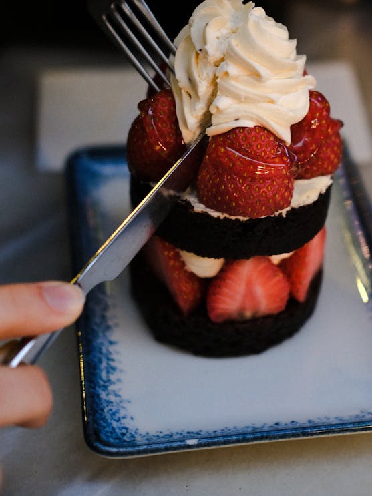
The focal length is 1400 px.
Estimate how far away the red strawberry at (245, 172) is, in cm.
50.1
